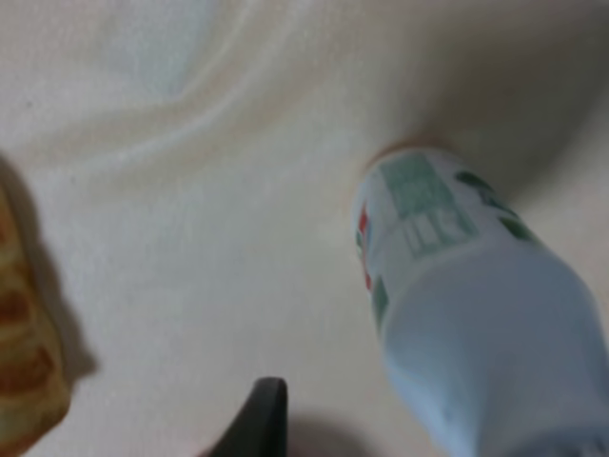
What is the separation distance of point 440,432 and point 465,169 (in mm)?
98

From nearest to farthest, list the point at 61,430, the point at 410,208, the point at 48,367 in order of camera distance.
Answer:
the point at 410,208
the point at 48,367
the point at 61,430

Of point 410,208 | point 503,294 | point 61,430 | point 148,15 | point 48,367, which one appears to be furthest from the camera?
point 61,430

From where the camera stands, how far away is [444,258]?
130 mm

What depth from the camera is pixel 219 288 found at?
0.23 m

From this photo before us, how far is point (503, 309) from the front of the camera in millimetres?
113

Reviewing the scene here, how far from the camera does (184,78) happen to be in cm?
19.4

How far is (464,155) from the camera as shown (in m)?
0.21

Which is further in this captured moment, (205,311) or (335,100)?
(205,311)

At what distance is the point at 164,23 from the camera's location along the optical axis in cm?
18.7

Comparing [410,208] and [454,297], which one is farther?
[410,208]

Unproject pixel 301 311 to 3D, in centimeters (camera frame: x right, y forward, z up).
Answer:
(-0.4, 23.2, -3.2)

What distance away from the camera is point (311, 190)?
0.21 meters

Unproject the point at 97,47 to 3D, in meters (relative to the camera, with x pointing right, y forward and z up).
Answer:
(-0.069, 0.190, 0.060)

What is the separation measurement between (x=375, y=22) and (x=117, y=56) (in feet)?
0.28

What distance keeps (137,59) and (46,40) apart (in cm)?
2.9

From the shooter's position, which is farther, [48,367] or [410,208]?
[48,367]

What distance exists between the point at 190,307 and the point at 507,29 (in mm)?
153

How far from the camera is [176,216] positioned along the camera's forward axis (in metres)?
0.21

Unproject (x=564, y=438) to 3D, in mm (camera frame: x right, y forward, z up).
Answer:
(40, 92, -32)

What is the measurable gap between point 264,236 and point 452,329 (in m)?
0.11

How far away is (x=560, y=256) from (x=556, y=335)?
128 mm

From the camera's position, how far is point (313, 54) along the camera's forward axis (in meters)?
0.19
